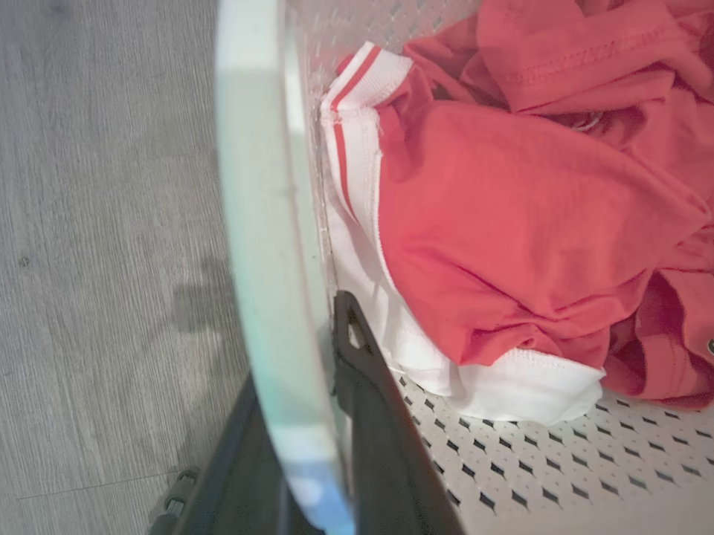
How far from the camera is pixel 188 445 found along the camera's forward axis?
358 mm

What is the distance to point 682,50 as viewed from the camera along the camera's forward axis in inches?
5.34

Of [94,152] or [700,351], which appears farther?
[94,152]

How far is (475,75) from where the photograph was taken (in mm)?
151

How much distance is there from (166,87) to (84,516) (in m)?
0.443

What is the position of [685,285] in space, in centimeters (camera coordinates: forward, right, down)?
(17.8, 15.6, 0.9)

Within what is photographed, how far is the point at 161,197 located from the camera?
1.119 ft

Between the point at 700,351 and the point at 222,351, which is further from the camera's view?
the point at 222,351

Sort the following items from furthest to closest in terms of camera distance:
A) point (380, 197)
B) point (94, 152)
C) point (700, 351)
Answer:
point (94, 152)
point (700, 351)
point (380, 197)

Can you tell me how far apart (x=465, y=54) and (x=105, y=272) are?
1.164 ft

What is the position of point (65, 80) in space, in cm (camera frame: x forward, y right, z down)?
(32.3, -28.5, -18.3)

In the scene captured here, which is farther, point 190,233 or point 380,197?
point 190,233

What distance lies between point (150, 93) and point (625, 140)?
382 mm

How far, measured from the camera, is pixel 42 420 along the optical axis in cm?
33.5

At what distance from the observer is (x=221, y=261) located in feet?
1.152

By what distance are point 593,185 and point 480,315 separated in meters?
0.069

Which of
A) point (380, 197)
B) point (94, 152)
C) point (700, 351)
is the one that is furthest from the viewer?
point (94, 152)

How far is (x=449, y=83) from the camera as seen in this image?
0.518 ft

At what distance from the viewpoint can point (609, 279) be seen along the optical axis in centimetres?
16.3

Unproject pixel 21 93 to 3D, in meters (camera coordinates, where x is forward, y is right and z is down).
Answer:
(0.317, -0.327, -0.171)

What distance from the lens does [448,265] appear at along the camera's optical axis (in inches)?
6.11

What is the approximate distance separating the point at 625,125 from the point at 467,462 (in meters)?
0.155

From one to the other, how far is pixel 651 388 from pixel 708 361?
0.098ft
